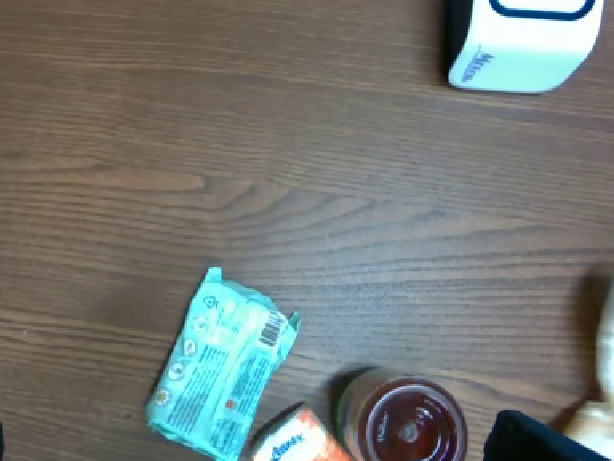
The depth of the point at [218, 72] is 0.420 metres.
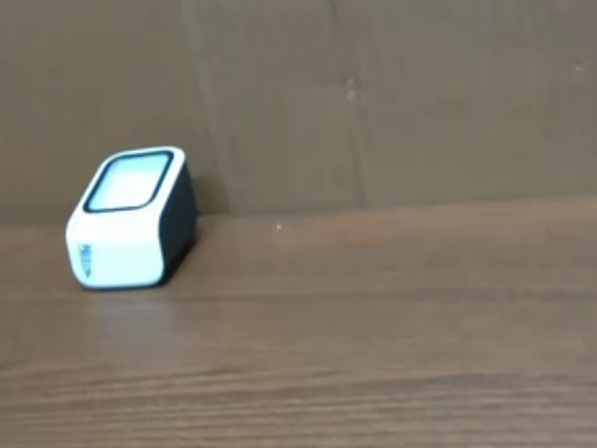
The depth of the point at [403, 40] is 0.578 metres.
